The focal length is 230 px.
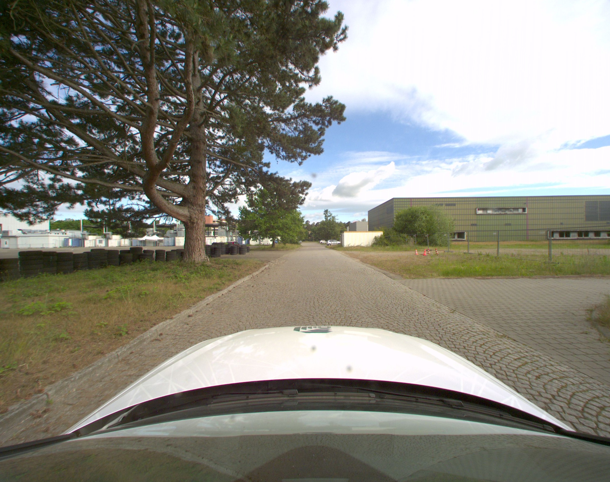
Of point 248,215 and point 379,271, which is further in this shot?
point 248,215

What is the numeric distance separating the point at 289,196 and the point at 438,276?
10.7 m

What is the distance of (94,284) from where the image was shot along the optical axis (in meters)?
6.43

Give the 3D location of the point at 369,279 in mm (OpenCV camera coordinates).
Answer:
(2311, 1496, 8820)

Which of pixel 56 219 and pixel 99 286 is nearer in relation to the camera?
pixel 99 286

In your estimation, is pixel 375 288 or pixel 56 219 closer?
pixel 375 288

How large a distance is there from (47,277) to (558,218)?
75.5m

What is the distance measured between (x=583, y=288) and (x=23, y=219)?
66.2ft

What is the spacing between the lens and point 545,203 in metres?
49.4

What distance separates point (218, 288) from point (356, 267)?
24.6 feet

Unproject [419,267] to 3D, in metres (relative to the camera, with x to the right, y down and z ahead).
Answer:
(5.54, 1.37, 11.48)

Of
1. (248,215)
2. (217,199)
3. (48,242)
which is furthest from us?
(48,242)

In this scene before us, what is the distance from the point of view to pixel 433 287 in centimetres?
716

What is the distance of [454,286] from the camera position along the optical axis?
7333 mm

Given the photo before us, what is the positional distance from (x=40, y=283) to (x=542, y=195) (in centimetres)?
7294

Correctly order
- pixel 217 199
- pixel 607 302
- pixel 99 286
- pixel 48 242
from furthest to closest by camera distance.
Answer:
pixel 48 242
pixel 217 199
pixel 99 286
pixel 607 302

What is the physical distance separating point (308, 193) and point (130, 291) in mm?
12092

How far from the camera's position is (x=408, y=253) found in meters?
22.5

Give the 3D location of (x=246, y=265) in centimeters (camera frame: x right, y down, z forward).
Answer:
(-323, 134, 1181)

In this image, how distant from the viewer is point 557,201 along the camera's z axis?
1943 inches

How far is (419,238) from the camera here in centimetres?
3479

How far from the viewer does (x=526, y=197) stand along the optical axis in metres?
49.5

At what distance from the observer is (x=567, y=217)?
162 ft
